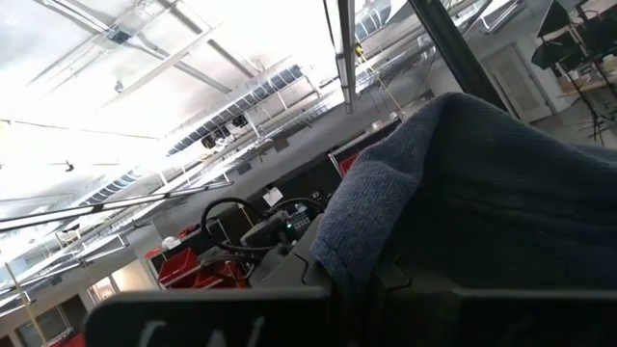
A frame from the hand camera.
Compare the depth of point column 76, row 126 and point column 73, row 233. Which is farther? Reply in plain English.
My answer is point column 73, row 233.
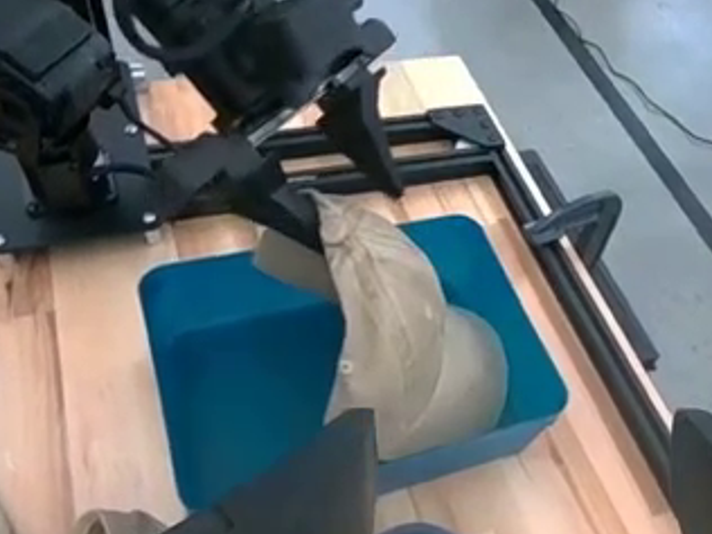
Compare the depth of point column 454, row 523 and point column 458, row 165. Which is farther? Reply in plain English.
My answer is point column 458, row 165.
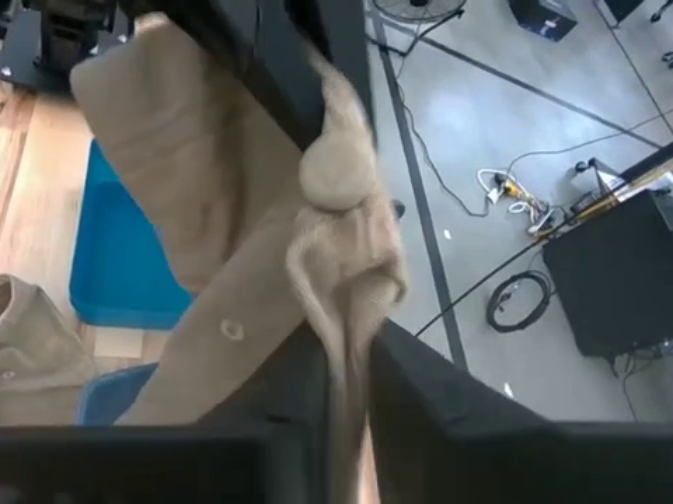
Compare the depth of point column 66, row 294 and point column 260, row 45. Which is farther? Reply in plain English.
My answer is point column 66, row 294.
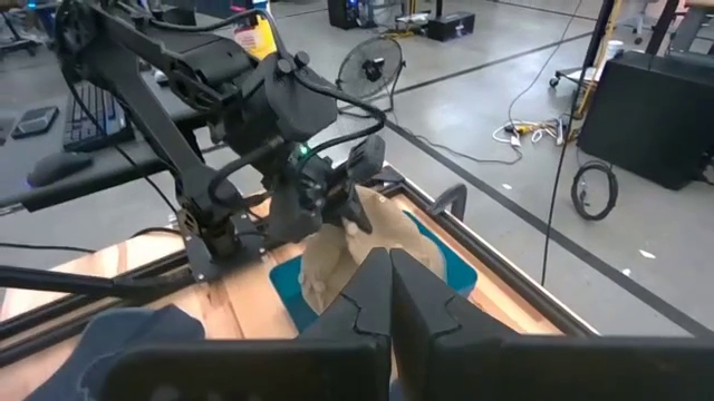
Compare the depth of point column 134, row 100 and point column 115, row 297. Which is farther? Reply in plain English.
My answer is point column 115, row 297.
